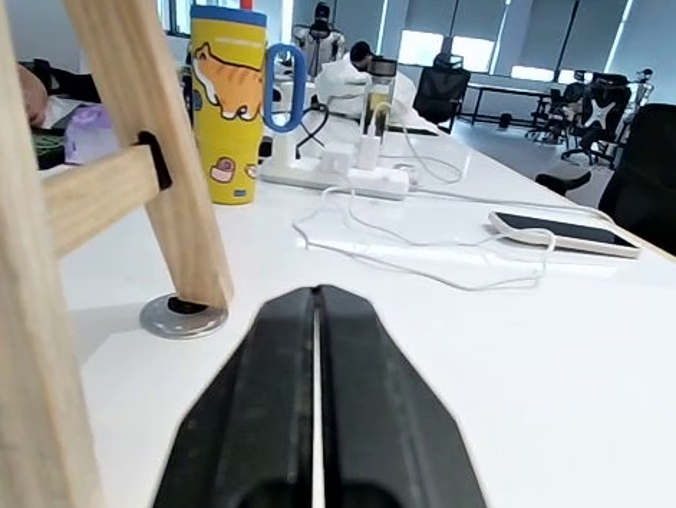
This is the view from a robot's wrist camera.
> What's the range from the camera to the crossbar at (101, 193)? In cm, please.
16.4cm
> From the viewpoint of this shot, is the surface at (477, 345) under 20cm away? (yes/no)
No
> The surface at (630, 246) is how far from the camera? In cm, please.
56.1cm
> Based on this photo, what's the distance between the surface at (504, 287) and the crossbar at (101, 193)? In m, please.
0.355m
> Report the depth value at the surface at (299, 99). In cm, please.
54.1cm
